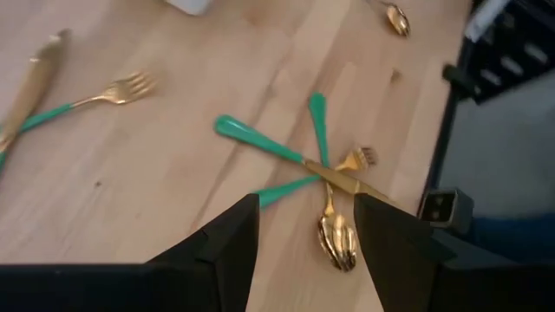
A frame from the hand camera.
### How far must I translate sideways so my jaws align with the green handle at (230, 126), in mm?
63 left

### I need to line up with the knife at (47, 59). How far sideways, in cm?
23.2 left

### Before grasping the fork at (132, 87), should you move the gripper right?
no

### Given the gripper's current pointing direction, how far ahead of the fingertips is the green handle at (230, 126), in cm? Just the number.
19.3

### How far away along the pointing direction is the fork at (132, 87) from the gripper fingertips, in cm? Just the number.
19.0

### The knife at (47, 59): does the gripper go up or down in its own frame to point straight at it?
up

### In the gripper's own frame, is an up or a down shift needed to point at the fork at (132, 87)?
up

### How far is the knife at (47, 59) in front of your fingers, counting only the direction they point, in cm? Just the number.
18.4

